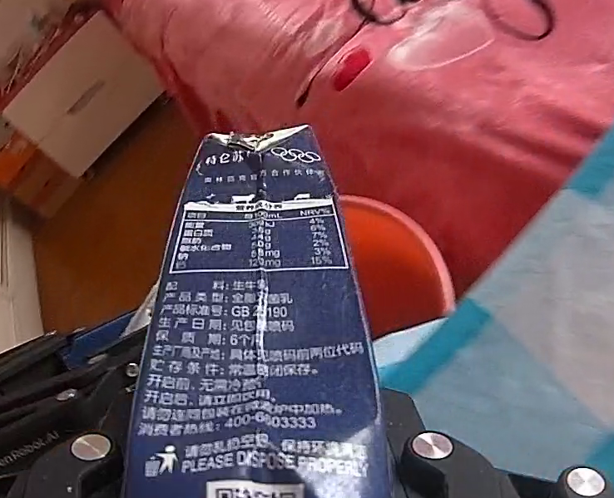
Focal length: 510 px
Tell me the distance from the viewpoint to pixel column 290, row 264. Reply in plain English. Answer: 10.3 centimetres.
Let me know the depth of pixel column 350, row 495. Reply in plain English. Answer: 6.9 centimetres, roughly.
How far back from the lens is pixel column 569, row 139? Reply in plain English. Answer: I'd estimate 29.6 centimetres.
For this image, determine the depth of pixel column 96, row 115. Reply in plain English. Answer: Pixel column 96, row 115 sits about 168.0 centimetres away.
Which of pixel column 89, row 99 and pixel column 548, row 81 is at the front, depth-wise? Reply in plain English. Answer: Looks like pixel column 548, row 81.
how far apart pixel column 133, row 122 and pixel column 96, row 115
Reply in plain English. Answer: The distance is about 17.8 centimetres.
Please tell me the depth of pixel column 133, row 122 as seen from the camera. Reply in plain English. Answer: Depth: 183.4 centimetres.
